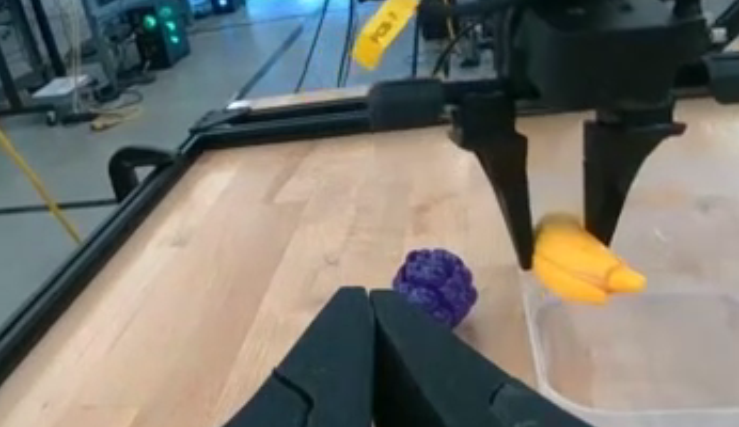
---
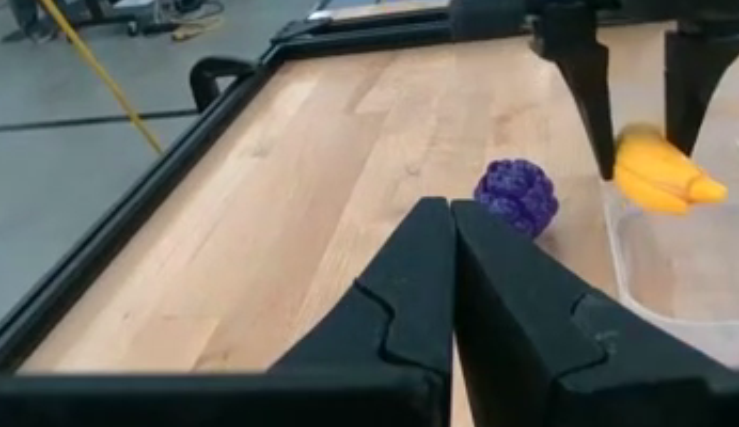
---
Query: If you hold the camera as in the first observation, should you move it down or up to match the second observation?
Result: down
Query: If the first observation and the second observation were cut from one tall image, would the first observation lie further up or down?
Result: up
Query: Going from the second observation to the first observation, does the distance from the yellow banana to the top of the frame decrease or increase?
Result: increase
